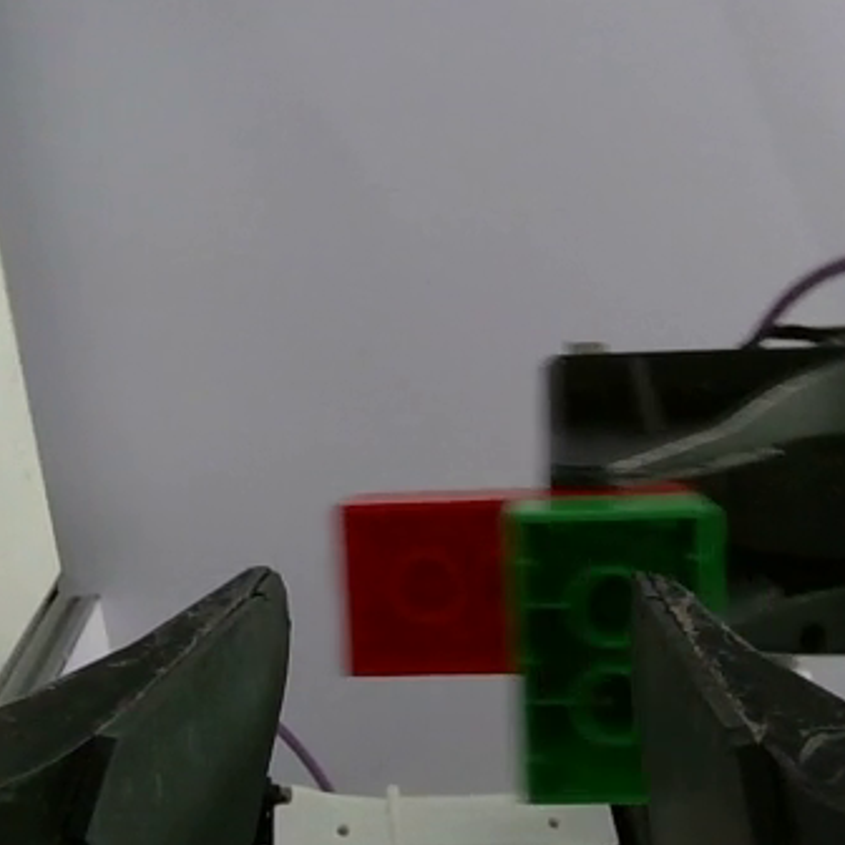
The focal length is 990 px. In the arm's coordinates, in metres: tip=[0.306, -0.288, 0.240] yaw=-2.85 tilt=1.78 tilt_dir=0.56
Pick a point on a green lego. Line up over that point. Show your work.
Green lego: pixel (579, 546)
Going straight down, the gripper lands at: (456, 590)
Error right in the image: about -0.005 m (as if seen from straight overhead; perspective puts the point's pixel right of the landing spot)
Error up in the image: about -0.002 m
Image right, in the arm's axes = (cos(yaw), sin(yaw)) = (cos(-2.85), sin(-2.85)) = (-0.958, -0.287)
Image up, in the arm's axes = (-sin(yaw), cos(yaw)) = (0.287, -0.958)
Move = error right * image right + error up * image up = -0.005 * (-0.958, -0.287) + (-0.002) * (0.287, -0.958) = (0.004, 0.003) m
Target = tip + move = (0.306, -0.288) + (0.004, 0.003) = (0.310, -0.285) m
Distance to move = sqrt(0.004^2 + 0.003^2) = 0.005 m
Lined up to begin with (within 0.02 m)? 0.005 < 0.02, so yes
